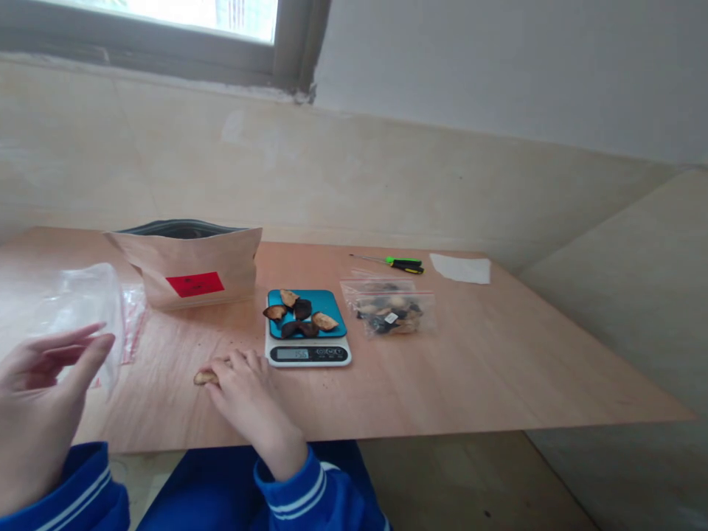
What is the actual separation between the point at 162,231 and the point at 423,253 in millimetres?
693

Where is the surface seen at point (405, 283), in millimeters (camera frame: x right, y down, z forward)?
(103, 53, 551)

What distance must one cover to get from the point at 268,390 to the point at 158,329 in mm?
226

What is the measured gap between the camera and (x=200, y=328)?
0.34m

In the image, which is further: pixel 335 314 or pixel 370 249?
pixel 370 249

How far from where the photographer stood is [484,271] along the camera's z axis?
0.74m

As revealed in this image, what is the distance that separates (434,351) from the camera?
461 mm

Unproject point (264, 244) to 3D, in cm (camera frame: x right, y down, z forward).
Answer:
(-24.3, -7.9, 61.2)

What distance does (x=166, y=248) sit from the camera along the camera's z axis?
21.7 centimetres

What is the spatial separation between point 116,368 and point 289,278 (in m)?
0.35

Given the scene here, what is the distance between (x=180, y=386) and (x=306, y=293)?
0.872 ft

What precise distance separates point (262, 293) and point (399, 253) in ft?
1.47

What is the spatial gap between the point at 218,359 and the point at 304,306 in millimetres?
172

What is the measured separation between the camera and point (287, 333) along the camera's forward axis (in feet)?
1.11

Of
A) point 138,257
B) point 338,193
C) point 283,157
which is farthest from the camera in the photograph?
point 338,193

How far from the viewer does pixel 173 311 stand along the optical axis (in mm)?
338

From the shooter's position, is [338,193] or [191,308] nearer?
[191,308]

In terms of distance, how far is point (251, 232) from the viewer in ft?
0.90

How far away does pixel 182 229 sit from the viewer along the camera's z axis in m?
0.25

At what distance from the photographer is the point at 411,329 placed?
45.9 centimetres

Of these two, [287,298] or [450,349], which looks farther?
[450,349]

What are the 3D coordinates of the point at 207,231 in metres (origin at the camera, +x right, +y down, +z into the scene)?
(-0.182, -0.058, 0.263)

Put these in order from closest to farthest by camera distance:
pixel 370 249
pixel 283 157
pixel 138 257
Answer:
pixel 138 257
pixel 283 157
pixel 370 249
